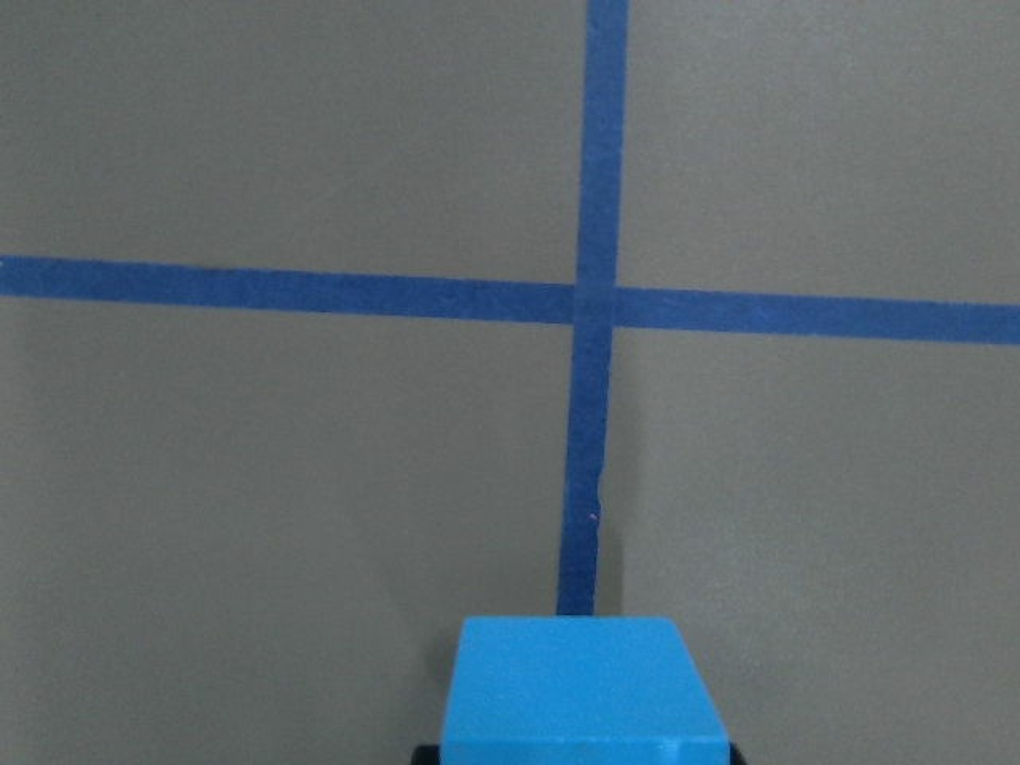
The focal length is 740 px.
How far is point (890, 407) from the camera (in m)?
0.187
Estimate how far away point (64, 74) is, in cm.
17.6
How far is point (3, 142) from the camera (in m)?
0.178
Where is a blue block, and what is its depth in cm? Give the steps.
Position in the image: (558, 689)
Endpoints: (451, 690), (706, 690)
Apparent span = 706 − 451 = 255 px
Actual span ≈ 4.7 cm
Distance = focal length × actual span ÷ apparent span = 740 × 4.7 ÷ 255 = 13.6 cm
